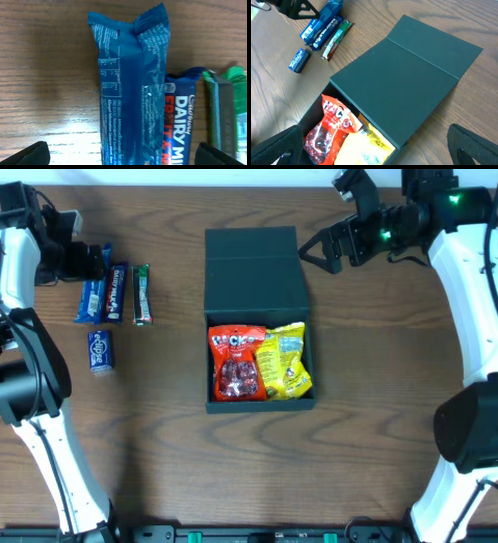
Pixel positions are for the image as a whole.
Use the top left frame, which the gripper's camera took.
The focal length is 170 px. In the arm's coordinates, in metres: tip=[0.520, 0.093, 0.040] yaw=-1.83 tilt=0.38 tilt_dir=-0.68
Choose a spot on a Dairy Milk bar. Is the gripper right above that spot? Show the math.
Dairy Milk bar: at (178, 138)
Where the gripper would land: (117, 146)
Error right in the image ≈ 0.051 m
Error up in the image ≈ -0.006 m (measured parallel to the ground, though from here the point appears above the landing spot)
Image right, in the arm's axes = (cos(yaw), sin(yaw)) = (cos(-1.83), sin(-1.83)) = (-0.256, -0.967)
Image up, in the arm's axes = (-sin(yaw), cos(yaw)) = (0.967, -0.256)
Move = error right · image right + error up · image up = 0.051 · (-0.256, -0.967) + (-0.006) · (0.967, -0.256) = (-0.019, -0.048) m
Target = tip + move = (0.520, 0.093) + (-0.019, -0.048) = (0.501, 0.045) m
Length of the move = √((-0.019)² + (-0.048)²) = 0.052 m
Lined up (within 0.02 m)? 0.052 ≥ 0.02, so no
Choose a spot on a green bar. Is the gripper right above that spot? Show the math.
Green bar: at (229, 117)
Where the gripper would land: (117, 146)
Error right in the image ≈ 0.097 m
Error up in the image ≈ 0.009 m
Image right, in the arm's axes = (cos(yaw), sin(yaw)) = (cos(-1.83), sin(-1.83)) = (-0.256, -0.967)
Image up, in the arm's axes = (-sin(yaw), cos(yaw)) = (0.967, -0.256)
Move = error right · image right + error up · image up = 0.097 · (-0.256, -0.967) + 0.009 · (0.967, -0.256) = (-0.016, -0.096) m
Target = tip + move = (0.520, 0.093) + (-0.016, -0.096) = (0.504, -0.003) m
Length of the move = √((-0.016)² + (-0.096)²) = 0.097 m
Lined up (within 0.02 m)? 0.097 ≥ 0.02, so no
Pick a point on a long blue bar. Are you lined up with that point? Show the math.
Long blue bar: at (130, 102)
Where the gripper would land: (117, 146)
Error right in the image ≈ 0.007 m
Error up in the image ≈ 0.028 m
Image right, in the arm's axes = (cos(yaw), sin(yaw)) = (cos(-1.83), sin(-1.83)) = (-0.256, -0.967)
Image up, in the arm's axes = (-sin(yaw), cos(yaw)) = (0.967, -0.256)
Move = error right · image right + error up · image up = 0.007 · (-0.256, -0.967) + 0.028 · (0.967, -0.256) = (0.025, -0.014) m
Target = tip + move = (0.520, 0.093) + (0.025, -0.014) = (0.545, 0.079) m
Length of the move = √(0.025² + (-0.014)²) = 0.029 m
Lined up (within 0.02 m)? 0.029 ≥ 0.02, so no
